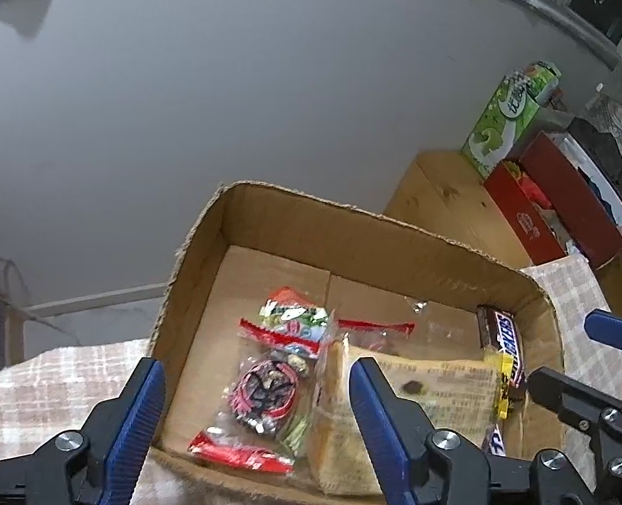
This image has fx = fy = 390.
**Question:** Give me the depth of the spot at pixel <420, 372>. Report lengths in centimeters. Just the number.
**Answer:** 19.0

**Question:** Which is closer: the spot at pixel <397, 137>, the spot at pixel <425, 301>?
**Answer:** spot at pixel <425, 301>

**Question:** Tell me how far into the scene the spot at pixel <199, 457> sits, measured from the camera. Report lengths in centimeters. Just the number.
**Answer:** 18.4

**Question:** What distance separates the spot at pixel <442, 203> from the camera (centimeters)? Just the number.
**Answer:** 80.9

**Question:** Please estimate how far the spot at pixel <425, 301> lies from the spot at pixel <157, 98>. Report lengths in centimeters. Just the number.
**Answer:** 45.9

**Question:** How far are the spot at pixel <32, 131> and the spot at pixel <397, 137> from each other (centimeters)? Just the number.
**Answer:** 68.5

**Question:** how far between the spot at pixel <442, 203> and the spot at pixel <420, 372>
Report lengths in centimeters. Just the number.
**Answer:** 68.2

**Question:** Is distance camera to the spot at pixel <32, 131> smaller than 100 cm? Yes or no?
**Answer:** Yes.

